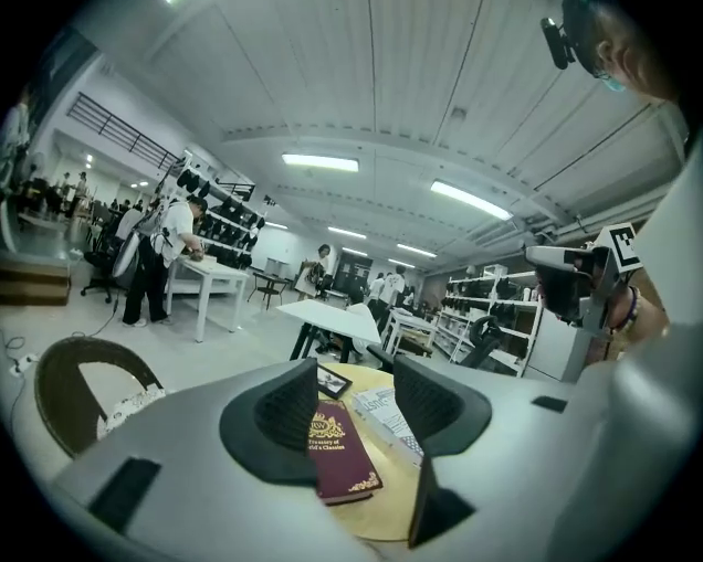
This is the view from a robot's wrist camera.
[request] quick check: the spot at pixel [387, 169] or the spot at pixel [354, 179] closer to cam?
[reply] the spot at pixel [387, 169]
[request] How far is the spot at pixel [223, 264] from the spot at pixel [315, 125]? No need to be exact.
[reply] 9ft
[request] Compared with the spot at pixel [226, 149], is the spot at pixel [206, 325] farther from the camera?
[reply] no
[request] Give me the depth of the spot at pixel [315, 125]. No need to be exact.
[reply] 6ft
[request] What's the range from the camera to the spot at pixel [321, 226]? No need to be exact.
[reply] 15ft
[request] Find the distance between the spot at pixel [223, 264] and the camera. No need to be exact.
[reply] 9ft
